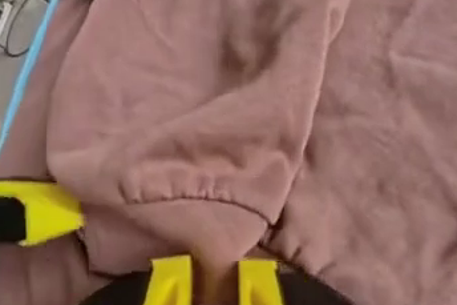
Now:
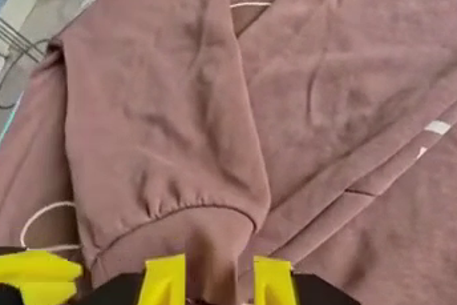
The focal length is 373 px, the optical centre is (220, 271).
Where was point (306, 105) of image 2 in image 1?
out of view
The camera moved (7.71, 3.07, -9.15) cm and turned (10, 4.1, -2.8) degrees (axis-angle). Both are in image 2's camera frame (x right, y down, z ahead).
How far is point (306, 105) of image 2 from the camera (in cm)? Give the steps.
Same point in image 1: out of view, so can't triangulate
Depth by eye ≈ 23.6 cm
